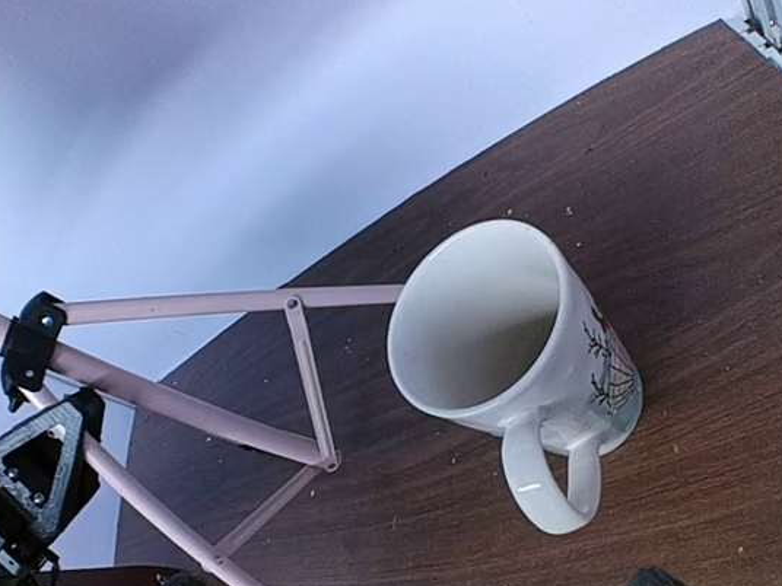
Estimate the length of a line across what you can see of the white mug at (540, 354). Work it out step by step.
Physical span: about 7.4 cm
Edge pixels: (470, 427), (593, 301)
Apparent span = sqrt((593 - 470)^2 + (427 - 301)^2) = 176 px
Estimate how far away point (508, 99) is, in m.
0.423
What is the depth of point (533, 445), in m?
0.180
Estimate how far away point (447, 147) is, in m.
0.470
